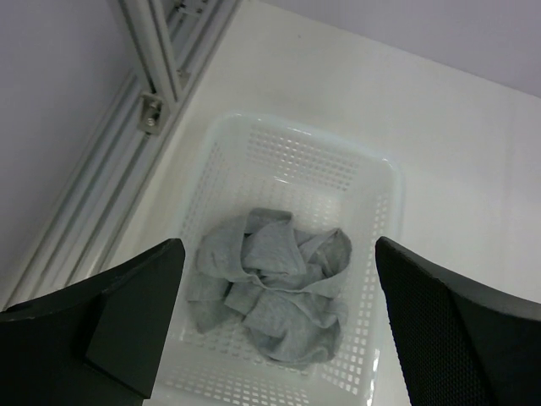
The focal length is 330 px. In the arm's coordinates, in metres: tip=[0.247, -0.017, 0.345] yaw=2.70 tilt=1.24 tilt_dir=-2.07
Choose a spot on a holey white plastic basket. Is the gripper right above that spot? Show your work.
Holey white plastic basket: pixel (296, 148)
Where the gripper would land: (244, 299)
Gap right in the picture ≈ 0.063 m
Gap up in the picture ≈ 0.201 m
Picture right, in the arm's axes = (cos(yaw), sin(yaw)) = (cos(2.70), sin(2.70)) = (-0.904, 0.427)
Picture up, in the arm's axes = (-sin(yaw), cos(yaw)) = (-0.427, -0.904)
Move = gap right × picture right + gap up × picture up = 0.063 × (-0.904, 0.427) + 0.201 × (-0.427, -0.904) = (-0.143, -0.155) m
Target = tip + move = (0.247, -0.017) + (-0.143, -0.155) = (0.104, -0.172) m
Length of the move = √((-0.143)² + (-0.155)²) = 0.211 m
Lined up (within 0.02 m)? 0.211 ≥ 0.02, so no
